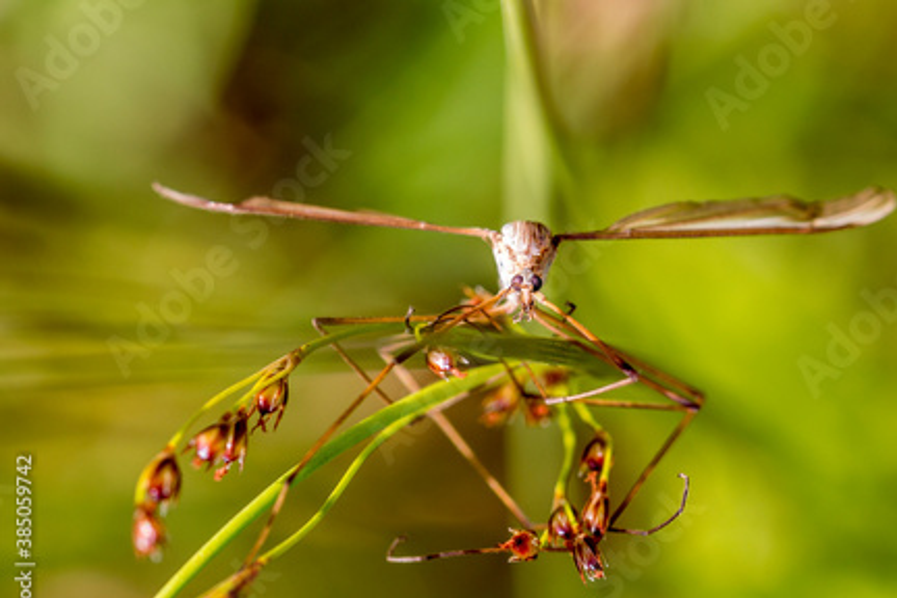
At its longest, the crane fly at x=538, y=246 measures roughly 41 mm.
In this image, the depth of the crane fly at x=538, y=246 is roughly 67 mm.
